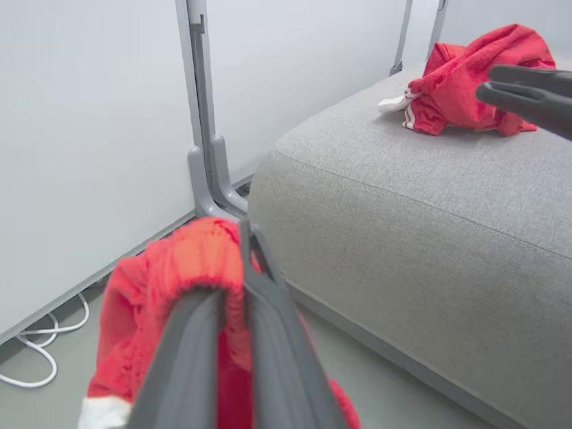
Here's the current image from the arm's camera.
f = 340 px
depth order the spot at pixel column 482, row 221 vs the spot at pixel column 174, row 282 - farther: spot at pixel column 482, row 221
depth order the spot at pixel column 390, row 119 vs the spot at pixel column 177, row 166 - farther: spot at pixel column 177, row 166
depth order the spot at pixel column 403, row 189 vs the spot at pixel column 310, row 321 - farther: spot at pixel column 310, row 321
range to the spot at pixel column 386, row 334 (millimetres): 504
3D dist the spot at pixel column 403, row 189 to the spot at pixel column 177, row 166 (millimetres): 496
true distance the spot at pixel column 482, row 221 to the spot at pixel column 386, row 334 (millimetres): 212
the spot at pixel column 310, row 321 ↔ the spot at pixel column 174, row 282 distance (millimetres): 642
